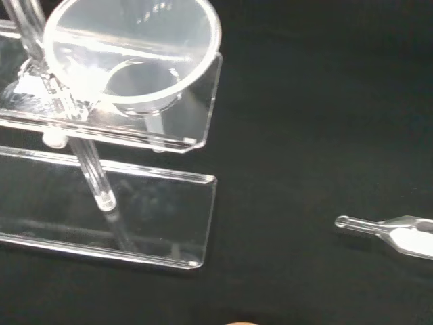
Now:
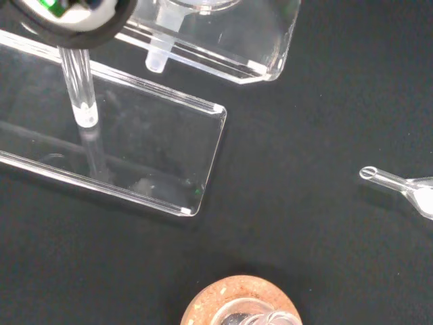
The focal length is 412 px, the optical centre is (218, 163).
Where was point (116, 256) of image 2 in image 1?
[138, 311]
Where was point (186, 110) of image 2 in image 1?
[185, 185]
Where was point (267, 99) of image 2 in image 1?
[251, 166]
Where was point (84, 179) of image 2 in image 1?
[109, 251]
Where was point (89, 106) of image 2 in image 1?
[107, 193]
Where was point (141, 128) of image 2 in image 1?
[150, 204]
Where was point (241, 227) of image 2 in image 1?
[239, 274]
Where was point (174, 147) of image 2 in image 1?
[178, 216]
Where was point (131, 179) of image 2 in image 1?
[147, 245]
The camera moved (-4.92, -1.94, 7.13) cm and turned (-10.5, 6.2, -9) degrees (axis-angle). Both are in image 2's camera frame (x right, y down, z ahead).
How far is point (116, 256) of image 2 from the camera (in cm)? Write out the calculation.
Match in image 1: (138, 311)
Lens distortion: small
With the camera's turn undone = (138, 311) rotated by (10.5, -6.2, 9) degrees = (79, 216)
Parallax in y = 216 - 256 = -40 px
Pixels from centre = 216 - 163 = 53 px
Depth = (focal length × move down - pixels from centre × move ahead) / parallax = (412 × (-1.94) - 53 × 7.13) / (-40) = (-799.28 - 377.89) / (-40) = -1177.17 / (-40) = 29.4 cm
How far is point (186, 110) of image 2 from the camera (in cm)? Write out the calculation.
Match in image 1: (185, 185)
Lens distortion: small
With the camera's turn undone = (185, 185) rotated by (10.5, -6.2, 9) degrees = (142, 100)
Parallax in x = 142 - 186 = -44 px
Pixels from centre = 142 - 218 = -76 px
Depth = (focal length × move right - pixels from centre × move ahead) / parallax = (412 × (-4.92) - (-76) × 7.13) / (-44) = (-2027.04 - (-541.88)) / (-44) = -1485.16 / (-44) = 33.8 cm
